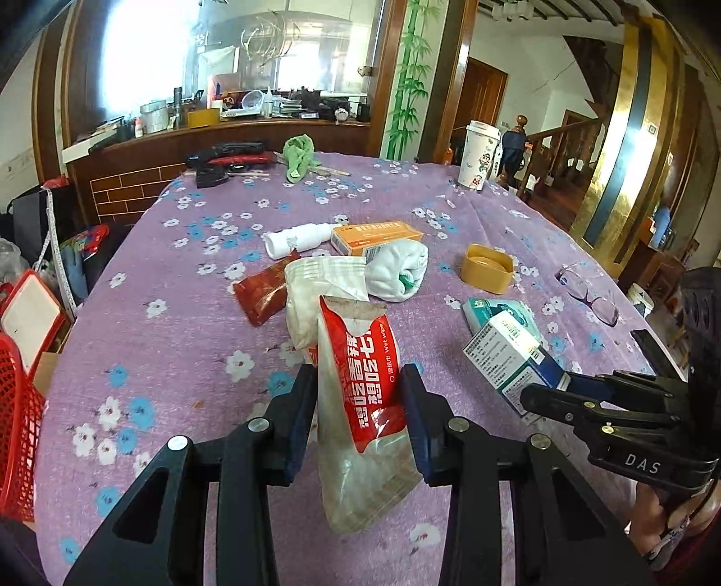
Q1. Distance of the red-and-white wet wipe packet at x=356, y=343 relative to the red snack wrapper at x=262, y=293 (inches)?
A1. About 5.5 inches.

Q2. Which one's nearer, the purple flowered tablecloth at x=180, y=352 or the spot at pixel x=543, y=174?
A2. The purple flowered tablecloth at x=180, y=352.

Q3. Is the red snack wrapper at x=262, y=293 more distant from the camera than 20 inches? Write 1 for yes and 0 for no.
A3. 0

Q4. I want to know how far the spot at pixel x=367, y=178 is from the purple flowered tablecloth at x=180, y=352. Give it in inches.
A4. About 20.1 inches.

